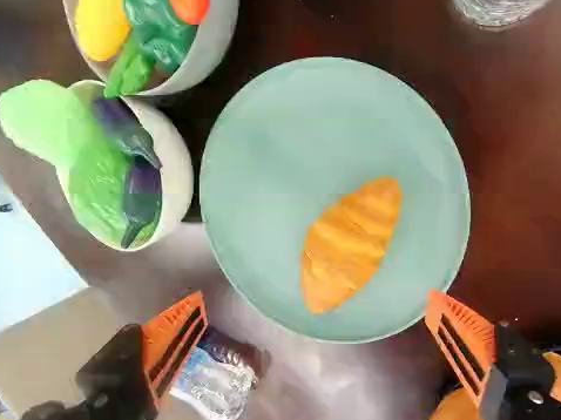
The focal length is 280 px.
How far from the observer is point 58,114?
278 millimetres

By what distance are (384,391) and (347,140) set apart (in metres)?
0.257

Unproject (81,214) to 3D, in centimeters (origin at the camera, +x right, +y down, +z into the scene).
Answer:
(-19.0, 0.6, 30.0)

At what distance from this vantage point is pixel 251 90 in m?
0.267

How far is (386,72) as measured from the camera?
21.1cm

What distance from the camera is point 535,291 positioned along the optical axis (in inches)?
7.48

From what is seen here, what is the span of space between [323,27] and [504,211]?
20.1cm

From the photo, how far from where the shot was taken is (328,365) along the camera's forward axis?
0.977 feet

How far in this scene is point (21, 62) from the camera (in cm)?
44.3

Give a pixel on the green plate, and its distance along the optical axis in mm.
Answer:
(281, 127), 265 mm

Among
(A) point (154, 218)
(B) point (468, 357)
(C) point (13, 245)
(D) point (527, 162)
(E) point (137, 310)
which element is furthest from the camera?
(C) point (13, 245)

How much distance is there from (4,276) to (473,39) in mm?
3524

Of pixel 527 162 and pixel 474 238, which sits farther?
pixel 474 238

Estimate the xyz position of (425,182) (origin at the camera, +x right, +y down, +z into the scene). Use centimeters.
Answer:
(11.3, -2.1, 21.1)

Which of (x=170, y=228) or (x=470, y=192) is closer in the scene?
(x=470, y=192)

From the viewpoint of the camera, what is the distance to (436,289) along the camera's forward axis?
0.211 meters

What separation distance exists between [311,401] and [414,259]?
22.8cm

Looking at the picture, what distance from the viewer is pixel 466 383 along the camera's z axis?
118 millimetres
